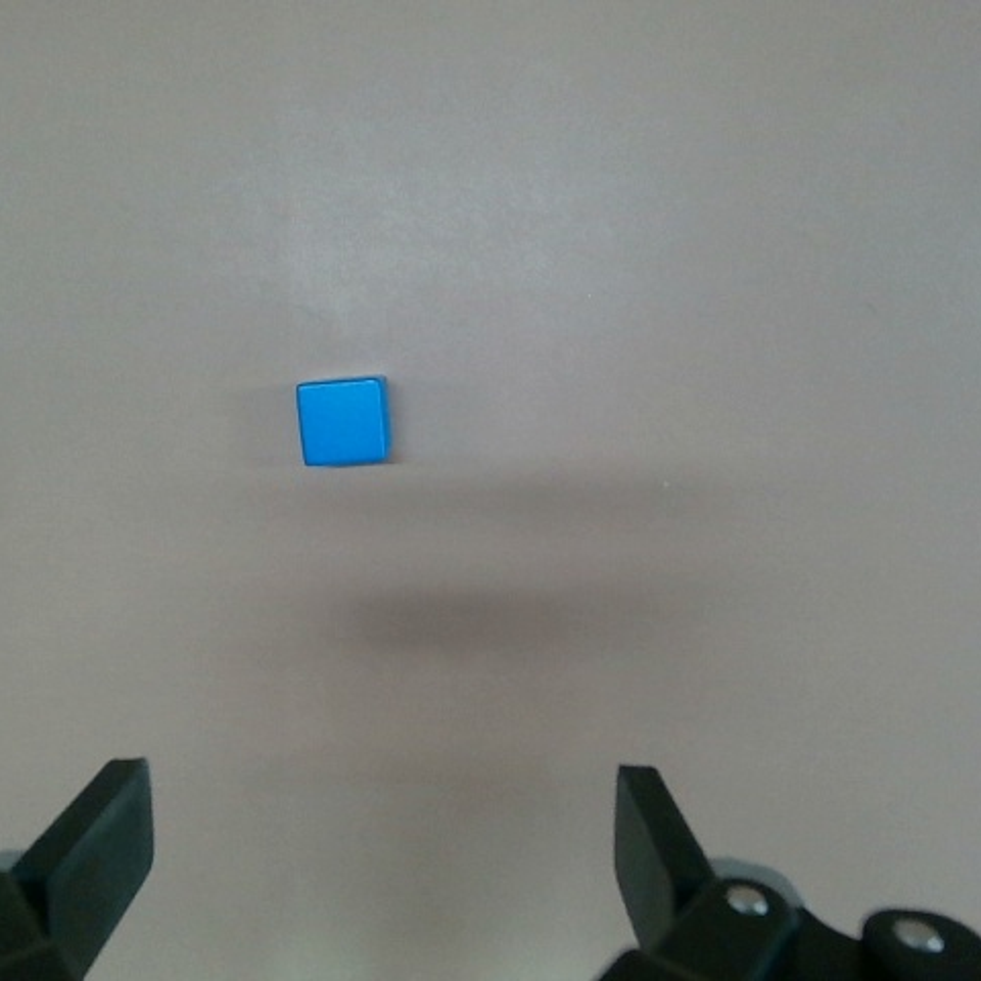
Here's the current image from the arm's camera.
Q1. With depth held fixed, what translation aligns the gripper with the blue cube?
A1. 46 mm left, 66 mm up

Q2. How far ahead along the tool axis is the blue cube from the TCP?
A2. 320 mm

